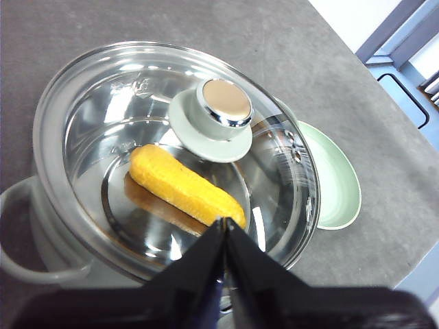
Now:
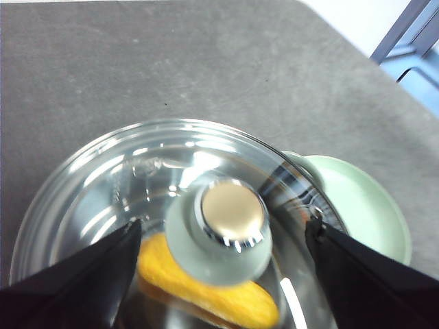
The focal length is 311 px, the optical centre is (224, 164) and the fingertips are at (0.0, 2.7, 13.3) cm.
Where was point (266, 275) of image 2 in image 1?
[237, 193]
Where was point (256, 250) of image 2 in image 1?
[239, 138]
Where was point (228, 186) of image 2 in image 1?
[225, 83]
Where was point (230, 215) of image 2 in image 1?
[225, 103]
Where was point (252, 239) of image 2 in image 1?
[240, 122]
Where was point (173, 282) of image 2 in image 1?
[161, 180]
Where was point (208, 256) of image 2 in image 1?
[201, 135]
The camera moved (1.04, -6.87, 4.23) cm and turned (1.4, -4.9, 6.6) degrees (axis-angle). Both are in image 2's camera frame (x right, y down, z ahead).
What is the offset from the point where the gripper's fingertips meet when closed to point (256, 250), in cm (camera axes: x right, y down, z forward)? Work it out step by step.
In image 1: (239, 138)
Lens distortion: small
Without the rotation = (239, 138) rotated by (-1.4, 4.9, -6.6) degrees = (263, 142)
Shift in y = 142 − 250 = -108 px
Pixels from centre = 142 − 164 = -22 px
Depth = (focal length × move down − pixels from centre × move ahead) / shift = (311 × (-6.87) − (-22) × 4.23) / (-108) = (-2136.57 − (-93.06)) / (-108) = -2043.51 / (-108) = 18.9 cm
Right of the camera = (x − centre x) × depth / focal length = (256 − 224) × 18.9 / 311 = 1.9 cm
Down from the camera = (y − centre y) × depth / focal length = (250 − 164) × 18.9 / 311 = 5.2 cm
Offset = (right, down, depth) − fingertips = (1.9, 5.2, 18.9) − (0.0, 2.7, 13.3) = (1.9, 2.5, 5.6) cm
Would the fingertips close on that exact spot? no
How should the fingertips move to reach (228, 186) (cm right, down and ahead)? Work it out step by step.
In image 1: (225, 83)
Lens distortion: small
Without the rotation = (225, 83) rotated by (-1.4, 4.9, -6.6) degrees = (243, 90)
Shift in y = 90 − 186 = -96 px
Pixels from centre = 90 − 164 = -74 px
Depth = (focal length × move down − pixels from centre × move ahead) / shift = (311 × (-6.87) − (-74) × 4.23) / (-96) = (-2136.57 − (-313.02)) / (-96) = -1823.55 / (-96) = 19.0 cm
Right of the camera = (x − centre x) × depth / focal length = (228 − 224) × 19.0 / 311 = 0.2 cm
Down from the camera = (y − centre y) × depth / focal length = (186 − 164) × 19.0 / 311 = 1.3 cm
Offset = (right, down, depth) − fingertips = (0.2, 1.3, 19.0) − (0.0, 2.7, 13.3) = (0.2, -1.4, 5.7) cm
Would the fingertips close on that exact spot? no
